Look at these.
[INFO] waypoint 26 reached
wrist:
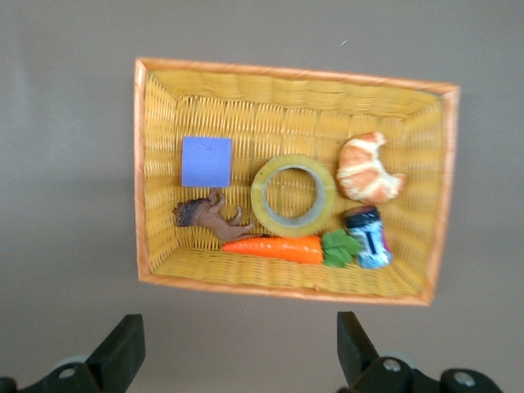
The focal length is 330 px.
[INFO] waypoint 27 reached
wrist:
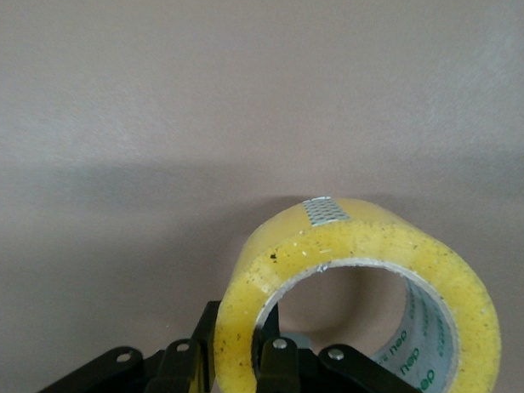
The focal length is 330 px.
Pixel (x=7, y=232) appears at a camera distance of 0.23 metres.
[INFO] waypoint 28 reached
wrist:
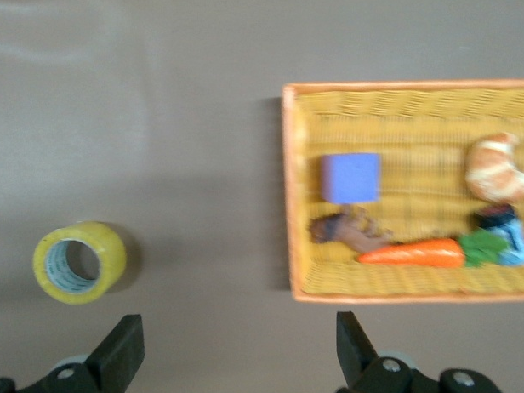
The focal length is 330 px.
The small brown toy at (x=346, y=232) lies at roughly 0.46 metres from the camera.
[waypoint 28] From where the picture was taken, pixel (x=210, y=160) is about 0.48 metres away.
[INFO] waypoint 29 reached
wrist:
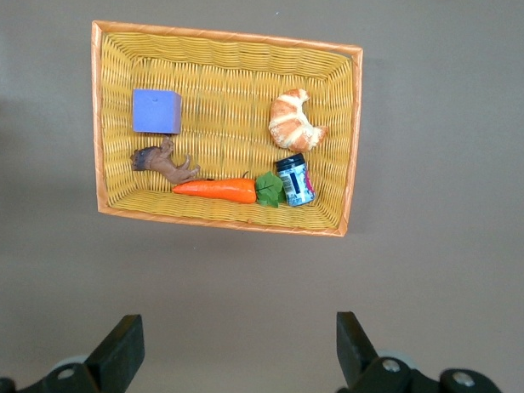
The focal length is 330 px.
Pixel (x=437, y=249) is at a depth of 0.58 metres.
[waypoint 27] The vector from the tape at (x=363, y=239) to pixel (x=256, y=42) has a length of 0.15 metres.
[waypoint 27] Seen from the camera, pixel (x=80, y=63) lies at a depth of 0.21 metres.
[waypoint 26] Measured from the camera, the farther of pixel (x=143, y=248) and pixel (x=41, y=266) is pixel (x=41, y=266).
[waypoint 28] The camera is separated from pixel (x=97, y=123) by 0.47 metres.
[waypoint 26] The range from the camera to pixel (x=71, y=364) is 0.11 metres.
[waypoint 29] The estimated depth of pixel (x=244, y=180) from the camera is 0.54 metres.
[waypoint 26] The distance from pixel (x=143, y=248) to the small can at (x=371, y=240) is 0.30 metres.
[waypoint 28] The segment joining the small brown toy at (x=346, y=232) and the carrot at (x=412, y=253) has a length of 0.10 metres.
